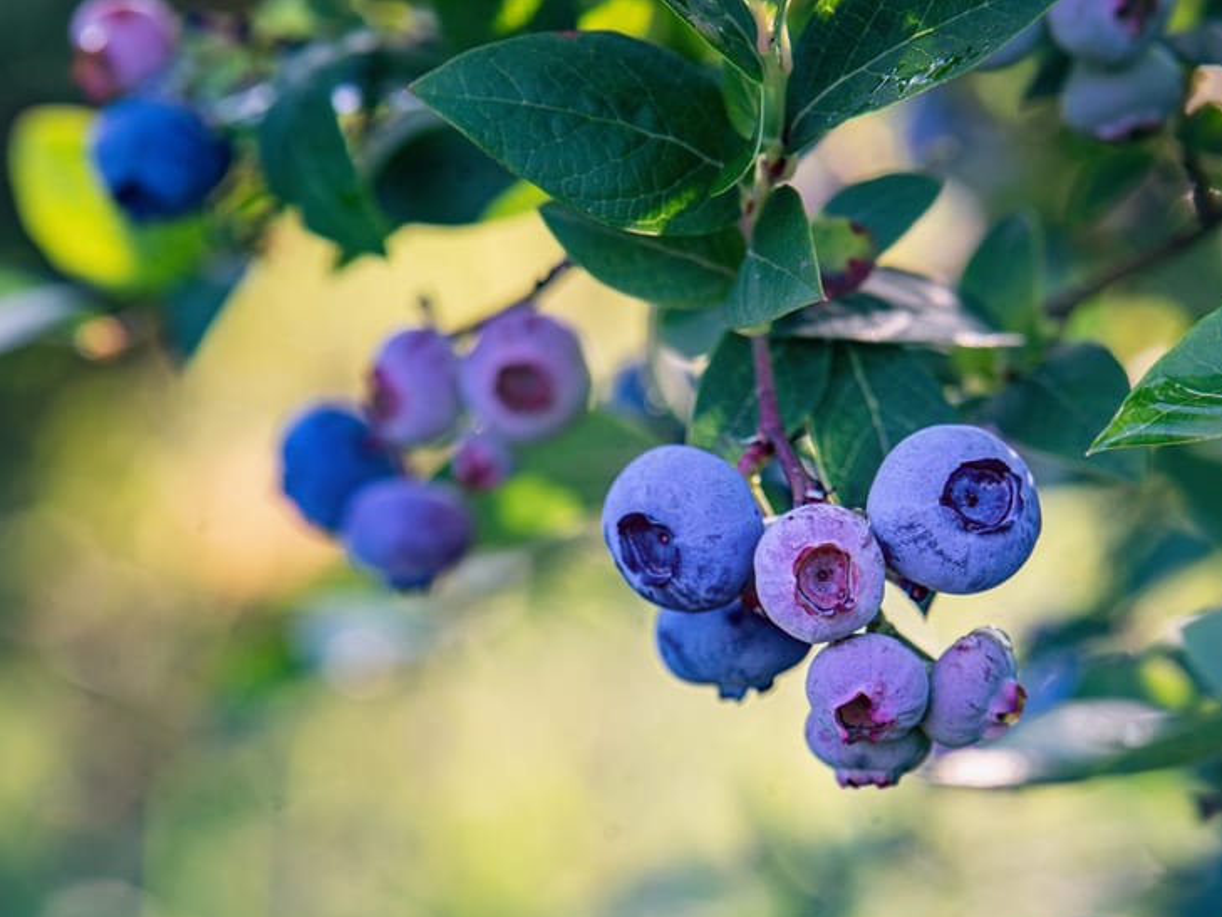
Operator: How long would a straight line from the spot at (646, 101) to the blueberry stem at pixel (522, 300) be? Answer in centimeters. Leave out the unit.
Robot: 5.4
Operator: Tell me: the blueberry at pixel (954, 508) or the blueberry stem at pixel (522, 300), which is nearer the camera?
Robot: blueberry
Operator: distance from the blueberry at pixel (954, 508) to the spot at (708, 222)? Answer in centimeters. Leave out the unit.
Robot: 4.2
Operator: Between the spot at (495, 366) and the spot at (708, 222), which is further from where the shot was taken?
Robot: spot at (495, 366)
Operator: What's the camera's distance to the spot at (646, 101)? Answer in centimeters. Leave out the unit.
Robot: 22.1
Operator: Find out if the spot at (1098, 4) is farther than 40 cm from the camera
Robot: No.
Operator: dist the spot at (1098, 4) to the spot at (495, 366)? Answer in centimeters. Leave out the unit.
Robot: 8.6
